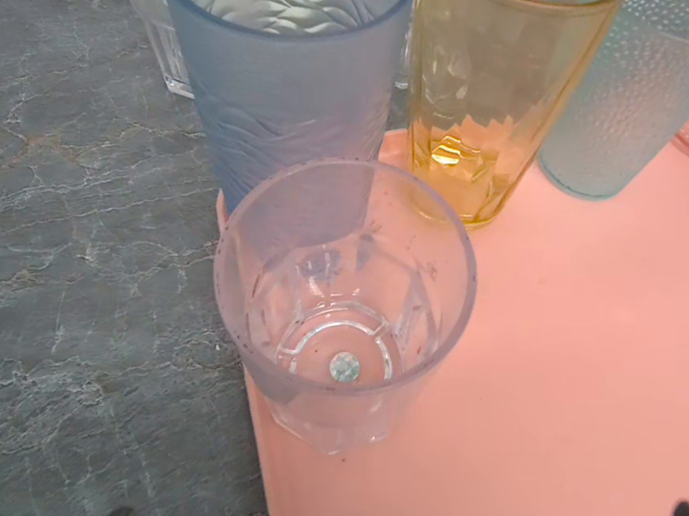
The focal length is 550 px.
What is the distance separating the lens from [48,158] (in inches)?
12.42

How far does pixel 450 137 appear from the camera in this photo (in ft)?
0.789

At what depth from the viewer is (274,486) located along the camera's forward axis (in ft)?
0.735

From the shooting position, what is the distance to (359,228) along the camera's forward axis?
8.93 inches

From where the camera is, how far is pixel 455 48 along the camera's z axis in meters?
0.203

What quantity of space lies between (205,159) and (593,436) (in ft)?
0.798

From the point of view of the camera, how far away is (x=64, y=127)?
0.328 metres

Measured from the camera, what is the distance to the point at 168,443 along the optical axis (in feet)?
0.794

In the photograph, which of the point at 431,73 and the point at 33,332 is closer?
the point at 431,73

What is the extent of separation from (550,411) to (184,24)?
8.30 inches

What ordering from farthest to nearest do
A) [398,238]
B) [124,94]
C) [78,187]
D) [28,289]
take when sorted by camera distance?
[124,94]
[78,187]
[28,289]
[398,238]

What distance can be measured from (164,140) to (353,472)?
0.202 meters

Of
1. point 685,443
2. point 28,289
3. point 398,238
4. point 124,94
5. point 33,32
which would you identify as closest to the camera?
point 398,238

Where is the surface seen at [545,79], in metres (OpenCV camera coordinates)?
(0.079, -0.065, 0.202)

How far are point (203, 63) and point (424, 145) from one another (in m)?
0.116

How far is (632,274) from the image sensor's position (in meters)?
0.290

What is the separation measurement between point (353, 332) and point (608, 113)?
16.0 cm

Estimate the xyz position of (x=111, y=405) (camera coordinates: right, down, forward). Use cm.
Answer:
(-9.5, 5.7, 25.0)

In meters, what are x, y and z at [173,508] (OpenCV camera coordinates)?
(-0.064, 0.090, 0.230)

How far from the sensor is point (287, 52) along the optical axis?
0.159 meters

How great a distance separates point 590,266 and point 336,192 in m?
0.162

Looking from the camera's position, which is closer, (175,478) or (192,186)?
(175,478)

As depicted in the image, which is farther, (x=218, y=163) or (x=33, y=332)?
(x=33, y=332)
